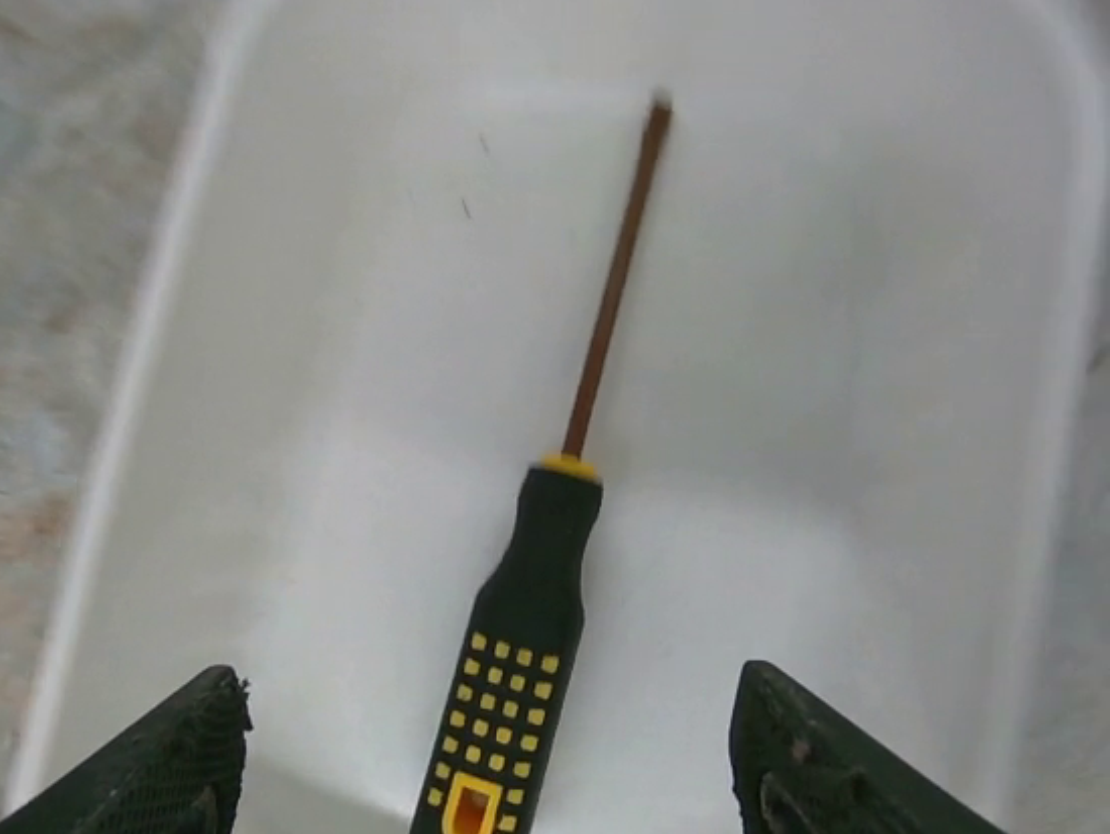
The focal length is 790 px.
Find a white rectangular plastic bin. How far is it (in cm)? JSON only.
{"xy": [384, 340], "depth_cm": 21.3}
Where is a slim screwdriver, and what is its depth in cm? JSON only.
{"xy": [566, 483], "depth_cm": 17.9}
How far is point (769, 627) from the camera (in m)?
0.185
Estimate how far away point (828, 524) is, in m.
0.185
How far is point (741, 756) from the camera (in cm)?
9.1
